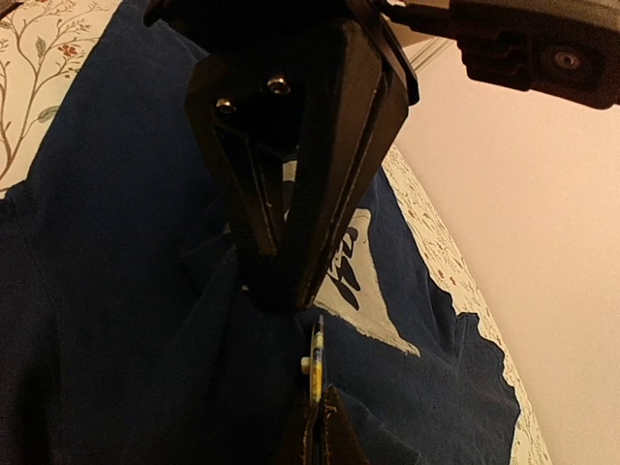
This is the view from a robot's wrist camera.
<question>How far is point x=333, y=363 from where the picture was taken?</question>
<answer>~165mm</answer>
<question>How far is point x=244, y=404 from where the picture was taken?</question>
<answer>~116mm</answer>
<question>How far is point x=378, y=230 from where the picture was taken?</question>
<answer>~332mm</answer>
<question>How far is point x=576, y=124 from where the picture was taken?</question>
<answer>~462mm</answer>
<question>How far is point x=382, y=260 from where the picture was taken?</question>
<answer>~292mm</answer>
